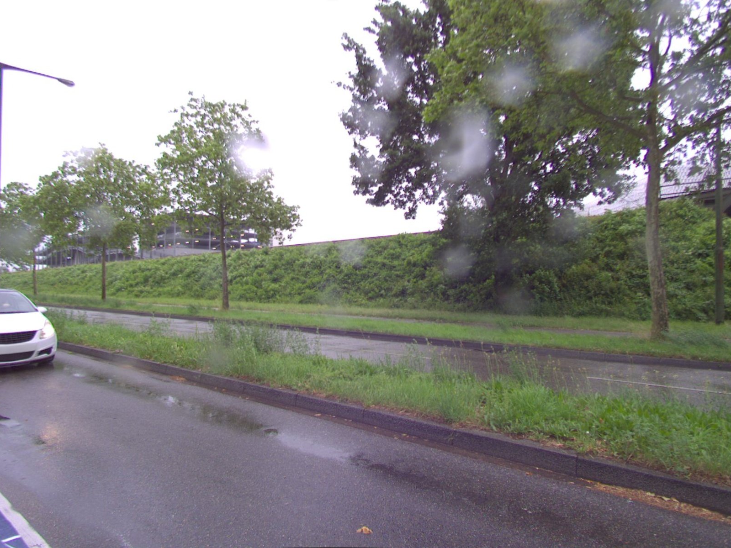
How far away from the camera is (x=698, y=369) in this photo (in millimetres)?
9745

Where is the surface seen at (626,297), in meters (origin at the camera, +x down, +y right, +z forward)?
(1.05, 12.16, 22.21)

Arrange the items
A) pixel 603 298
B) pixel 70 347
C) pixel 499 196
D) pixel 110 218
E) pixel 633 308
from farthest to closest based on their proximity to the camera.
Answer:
pixel 110 218
pixel 499 196
pixel 603 298
pixel 633 308
pixel 70 347

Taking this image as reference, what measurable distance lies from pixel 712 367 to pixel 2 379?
13.1 m

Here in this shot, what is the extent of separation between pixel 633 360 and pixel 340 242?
36425 mm

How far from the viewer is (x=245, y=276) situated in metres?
43.6

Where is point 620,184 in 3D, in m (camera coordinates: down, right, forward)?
(-3.72, 10.87, 20.29)

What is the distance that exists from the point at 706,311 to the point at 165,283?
50.4 metres

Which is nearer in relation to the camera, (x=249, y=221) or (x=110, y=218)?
(x=249, y=221)

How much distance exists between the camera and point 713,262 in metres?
21.9

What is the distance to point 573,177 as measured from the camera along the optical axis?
19835 millimetres

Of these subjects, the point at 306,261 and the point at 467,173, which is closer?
the point at 467,173

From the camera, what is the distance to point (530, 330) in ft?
49.5

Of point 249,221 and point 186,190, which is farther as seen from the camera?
point 249,221

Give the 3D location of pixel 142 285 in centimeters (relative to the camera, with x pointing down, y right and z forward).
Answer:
(141, -2806, 5571)

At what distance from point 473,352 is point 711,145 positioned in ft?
26.5

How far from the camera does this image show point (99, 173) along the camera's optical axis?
102ft

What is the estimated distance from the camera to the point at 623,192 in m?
20.3

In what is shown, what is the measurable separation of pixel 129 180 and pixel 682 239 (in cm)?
3386

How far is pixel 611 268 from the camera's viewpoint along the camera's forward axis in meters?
25.0

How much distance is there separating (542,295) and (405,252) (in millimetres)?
12962

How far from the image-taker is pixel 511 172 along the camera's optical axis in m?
24.0

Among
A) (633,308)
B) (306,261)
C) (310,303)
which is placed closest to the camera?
(633,308)
